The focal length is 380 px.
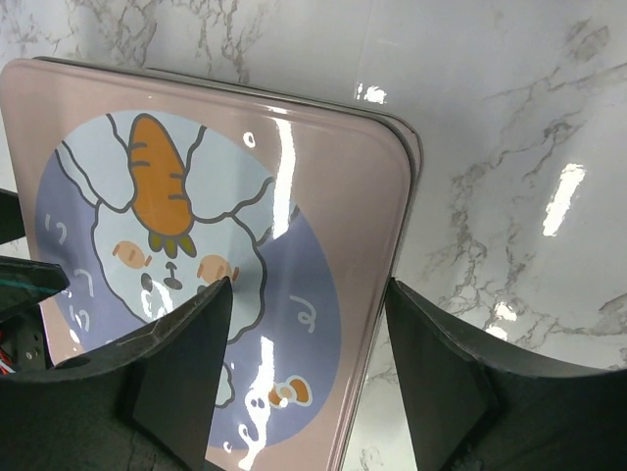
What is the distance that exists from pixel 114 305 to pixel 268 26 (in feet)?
0.51

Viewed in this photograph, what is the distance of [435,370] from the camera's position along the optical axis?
0.09m

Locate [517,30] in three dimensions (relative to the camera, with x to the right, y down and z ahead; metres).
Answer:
(0.076, -0.076, 0.139)

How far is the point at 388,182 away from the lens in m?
0.12

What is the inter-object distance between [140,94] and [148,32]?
10.3 cm

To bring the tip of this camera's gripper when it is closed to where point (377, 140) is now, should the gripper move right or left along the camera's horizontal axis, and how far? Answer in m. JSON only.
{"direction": "right", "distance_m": 0.022}

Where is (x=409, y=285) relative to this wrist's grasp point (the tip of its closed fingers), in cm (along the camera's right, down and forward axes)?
(5.0, 0.3, 3.7)

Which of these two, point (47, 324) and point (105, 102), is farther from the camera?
point (47, 324)

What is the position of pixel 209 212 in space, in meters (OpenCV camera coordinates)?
(-0.039, -0.009, 0.146)

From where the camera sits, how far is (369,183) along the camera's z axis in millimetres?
119

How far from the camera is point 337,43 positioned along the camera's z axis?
0.558 ft

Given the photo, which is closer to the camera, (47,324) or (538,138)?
(538,138)

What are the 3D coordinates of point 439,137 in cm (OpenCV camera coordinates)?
(5.4, -4.2, 16.2)

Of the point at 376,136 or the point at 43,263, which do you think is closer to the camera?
the point at 376,136

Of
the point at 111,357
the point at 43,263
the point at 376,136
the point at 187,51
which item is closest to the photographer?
the point at 111,357

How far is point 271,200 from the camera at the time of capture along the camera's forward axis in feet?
0.44

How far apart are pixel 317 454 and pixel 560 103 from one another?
17.0 cm

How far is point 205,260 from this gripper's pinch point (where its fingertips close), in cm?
4.3

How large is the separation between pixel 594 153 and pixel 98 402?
16.9cm

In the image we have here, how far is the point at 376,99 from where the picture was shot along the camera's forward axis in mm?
169

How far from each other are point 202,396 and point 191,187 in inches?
2.95

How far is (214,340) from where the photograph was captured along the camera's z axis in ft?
0.41

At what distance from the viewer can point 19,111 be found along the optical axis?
0.543 feet

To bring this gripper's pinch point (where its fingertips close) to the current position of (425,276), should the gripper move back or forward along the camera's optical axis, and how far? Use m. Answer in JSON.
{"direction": "forward", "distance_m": 0.032}

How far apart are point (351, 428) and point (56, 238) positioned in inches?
6.55

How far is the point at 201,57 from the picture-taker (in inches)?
8.02

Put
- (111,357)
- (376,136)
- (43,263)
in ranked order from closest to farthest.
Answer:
(111,357) < (376,136) < (43,263)
